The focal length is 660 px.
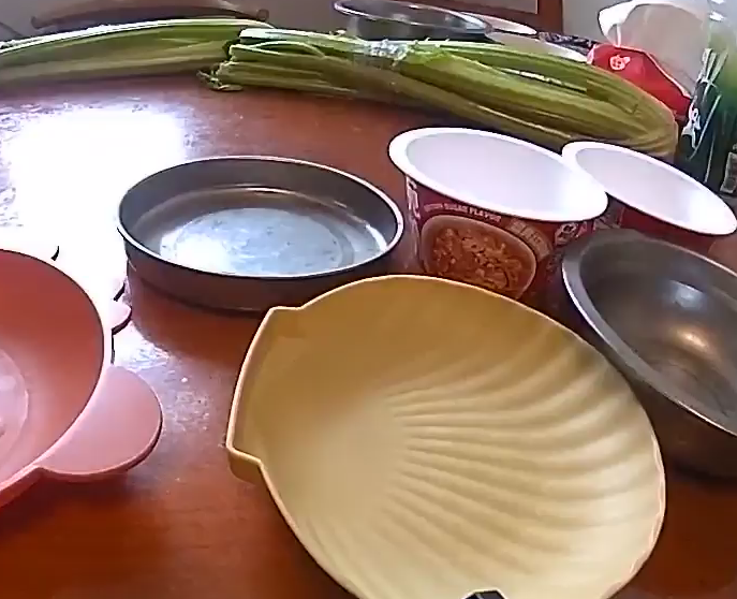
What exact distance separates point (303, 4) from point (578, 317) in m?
1.387

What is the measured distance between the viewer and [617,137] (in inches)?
20.05

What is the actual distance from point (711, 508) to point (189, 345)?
0.220 m

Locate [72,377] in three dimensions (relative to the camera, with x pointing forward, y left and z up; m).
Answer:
(0.208, 0.101, -0.026)

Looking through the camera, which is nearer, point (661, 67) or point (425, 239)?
point (425, 239)

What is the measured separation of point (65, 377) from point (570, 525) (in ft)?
0.584

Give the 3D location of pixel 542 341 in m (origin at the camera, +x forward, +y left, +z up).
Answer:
(0.255, -0.069, -0.015)

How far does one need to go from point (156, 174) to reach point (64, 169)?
0.099 m

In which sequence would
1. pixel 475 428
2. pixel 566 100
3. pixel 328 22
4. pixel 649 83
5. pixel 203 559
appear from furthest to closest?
pixel 328 22 → pixel 649 83 → pixel 566 100 → pixel 475 428 → pixel 203 559

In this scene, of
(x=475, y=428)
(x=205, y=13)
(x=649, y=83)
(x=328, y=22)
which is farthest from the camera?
(x=328, y=22)

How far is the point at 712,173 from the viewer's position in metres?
0.496

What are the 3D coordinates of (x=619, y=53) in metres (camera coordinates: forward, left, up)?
(0.581, -0.256, 0.241)

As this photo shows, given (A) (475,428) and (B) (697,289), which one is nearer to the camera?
(A) (475,428)

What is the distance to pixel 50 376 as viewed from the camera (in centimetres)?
21.4

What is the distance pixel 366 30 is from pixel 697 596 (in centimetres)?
58.7

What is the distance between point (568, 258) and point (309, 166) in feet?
0.529

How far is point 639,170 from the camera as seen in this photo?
0.394 metres

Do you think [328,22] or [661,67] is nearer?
[661,67]

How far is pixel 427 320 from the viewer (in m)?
0.262

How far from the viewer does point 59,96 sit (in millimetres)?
523

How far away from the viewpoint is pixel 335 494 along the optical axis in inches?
7.76

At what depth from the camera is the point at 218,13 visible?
1.275 m

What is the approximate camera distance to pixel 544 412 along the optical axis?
237 millimetres
